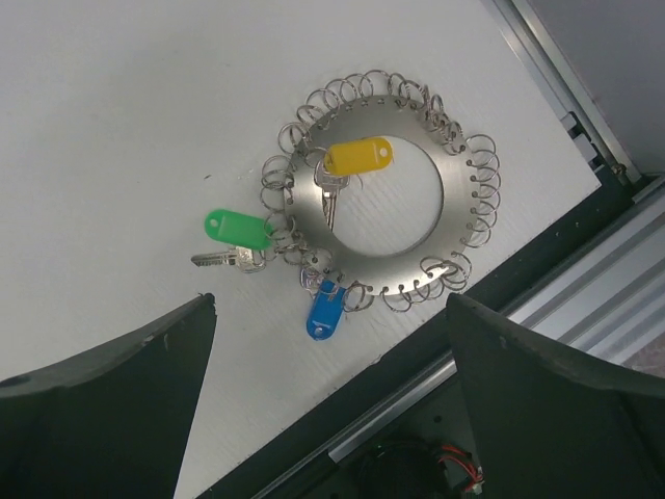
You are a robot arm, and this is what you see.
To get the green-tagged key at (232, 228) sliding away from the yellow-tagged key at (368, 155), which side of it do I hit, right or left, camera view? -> Right
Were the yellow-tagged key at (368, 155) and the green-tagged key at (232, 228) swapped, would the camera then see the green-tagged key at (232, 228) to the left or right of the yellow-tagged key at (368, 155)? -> Right
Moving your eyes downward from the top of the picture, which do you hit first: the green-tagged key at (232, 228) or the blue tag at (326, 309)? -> The green-tagged key
